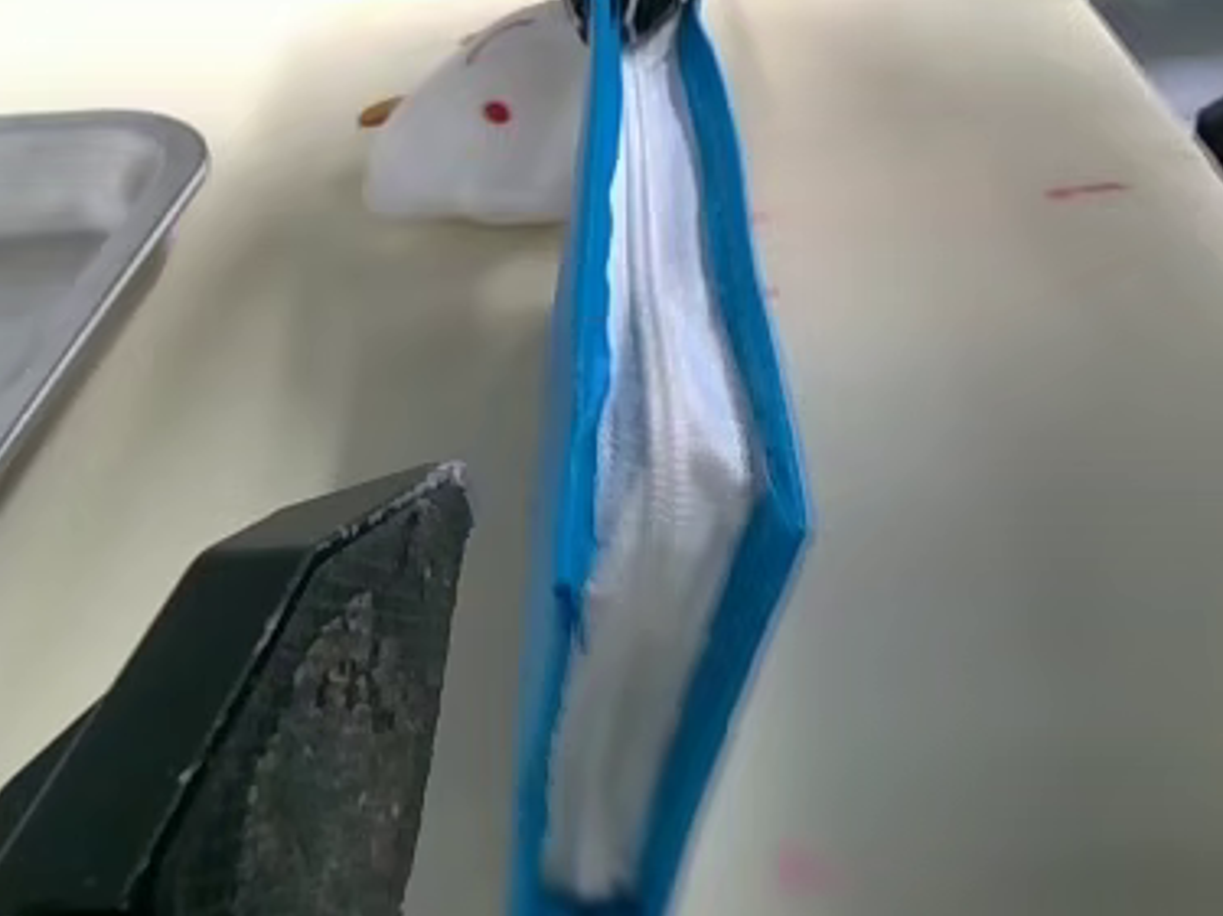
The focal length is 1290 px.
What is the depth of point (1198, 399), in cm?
26.1
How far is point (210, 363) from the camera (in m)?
0.29
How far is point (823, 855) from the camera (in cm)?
18.3
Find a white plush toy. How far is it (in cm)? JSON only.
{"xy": [484, 148], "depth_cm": 32.1}
